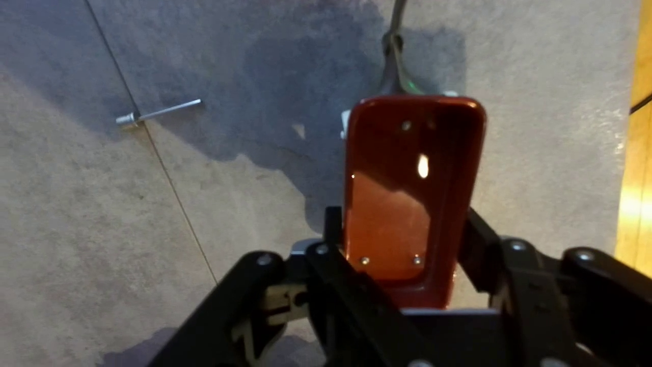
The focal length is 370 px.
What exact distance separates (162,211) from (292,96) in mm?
90

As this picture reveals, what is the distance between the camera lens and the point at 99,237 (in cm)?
19.7

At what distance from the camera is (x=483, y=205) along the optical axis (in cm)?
19.2

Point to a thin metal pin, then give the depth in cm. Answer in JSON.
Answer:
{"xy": [170, 109], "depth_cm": 16.8}

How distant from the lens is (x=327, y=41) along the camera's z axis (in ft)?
0.522

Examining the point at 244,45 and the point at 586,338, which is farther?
the point at 244,45

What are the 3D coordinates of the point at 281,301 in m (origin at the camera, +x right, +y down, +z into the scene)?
(-0.014, 0.036, 0.116)

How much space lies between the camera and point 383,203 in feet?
0.523

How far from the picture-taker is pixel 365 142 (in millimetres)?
147

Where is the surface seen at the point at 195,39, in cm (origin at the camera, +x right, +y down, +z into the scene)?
(-5.6, -6.2, 15.8)

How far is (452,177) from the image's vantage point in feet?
0.505

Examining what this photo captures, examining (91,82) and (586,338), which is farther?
(91,82)

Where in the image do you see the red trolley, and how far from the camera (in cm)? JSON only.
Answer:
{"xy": [412, 204], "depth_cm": 16.0}

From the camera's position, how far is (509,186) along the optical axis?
188mm

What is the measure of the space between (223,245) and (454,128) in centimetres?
13.1

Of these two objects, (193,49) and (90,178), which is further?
(90,178)

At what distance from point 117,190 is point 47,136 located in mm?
38

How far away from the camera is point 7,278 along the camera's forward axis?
207mm

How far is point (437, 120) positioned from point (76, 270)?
0.204 m
